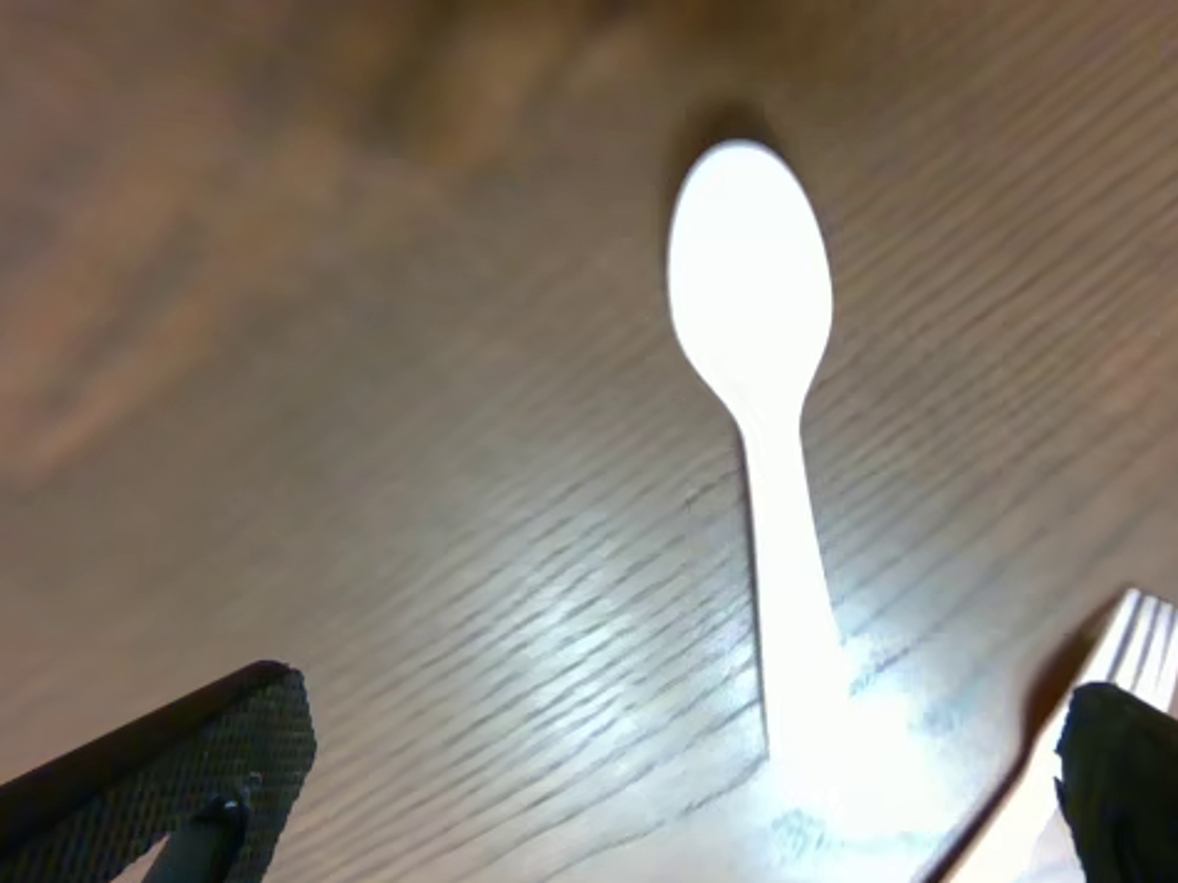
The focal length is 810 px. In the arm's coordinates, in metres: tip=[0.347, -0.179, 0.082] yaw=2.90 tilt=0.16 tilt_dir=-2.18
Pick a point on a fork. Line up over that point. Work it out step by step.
Fork: pixel (1134, 659)
Where the gripper would land: (656, 478)
Gap right in the image ~ 0.123 m
Gap up in the image ~ -0.050 m
Image right, in the arm's axes = (cos(yaw), sin(yaw)) = (cos(2.90), sin(2.90)) = (-0.971, 0.239)
Image up, in the arm's axes = (-sin(yaw), cos(yaw)) = (-0.239, -0.971)
Move = gap right * image right + gap up * image up = 0.123 * (-0.971, 0.239) + (-0.050) * (-0.239, -0.971) = (-0.107, 0.078) m
New position = tip + move = (0.347, -0.179) + (-0.107, 0.078) = (0.240, -0.101) m
Distance to move = sqrt((-0.107)**2 + 0.078**2) = 0.132 m
Lined up before moving (within 0.02 m)? 0.132 >= 0.02, so no
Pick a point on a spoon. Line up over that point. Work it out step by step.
Spoon: pixel (748, 263)
Where the gripper would land: (656, 478)
Gap right in the image ~ 0.020 m
Gap up in the image ~ 0.049 m
Image right, in the arm's axes = (cos(yaw), sin(yaw)) = (cos(2.90), sin(2.90)) = (-0.971, 0.239)
Image up, in the arm's axes = (-sin(yaw), cos(yaw)) = (-0.239, -0.971)
Move = gap right * image right + gap up * image up = 0.020 * (-0.971, 0.239) + 0.049 * (-0.239, -0.971) = (-0.031, -0.043) m
New position = tip + move = (0.347, -0.179) + (-0.031, -0.043) = (0.316, -0.222) m
Distance to move = sqrt((-0.031)**2 + (-0.043)**2) = 0.053 m
Lined up before moving (within 0.02 m)? 0.053 >= 0.02, so no
